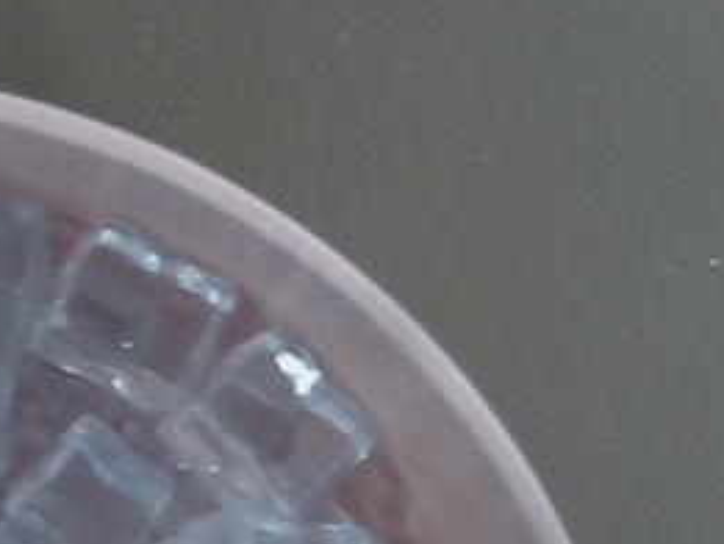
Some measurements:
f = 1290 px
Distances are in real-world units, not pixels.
1. Please estimate how far the spot at pixel (611, 192) lies from the spot at pixel (672, 190). Answer in a sentence.
They're about 1.3 cm apart.
2. From this vantage point, how far off is the spot at pixel (87, 45)? Tell me briefly.
25.0 cm.
3. Estimate the true distance between the spot at pixel (664, 292) and the spot at pixel (87, 45). Tell me briefly.
Estimated: 12.7 cm.
4. Tell me how far into the scene the spot at pixel (62, 428) sits, measured from the camera. Tell me briefly.
Depth: 20.2 cm.
5. How far is the spot at pixel (664, 292) from me, looking through this camera? Tell me briefly.
26.9 cm from the camera.
6. When you look at this photo, can you tell me which of the two, the spot at pixel (525, 437) or the spot at pixel (278, 320), is positioned farther away from the camera that took it? Answer in a sentence.
The spot at pixel (525, 437) is the more distant one.
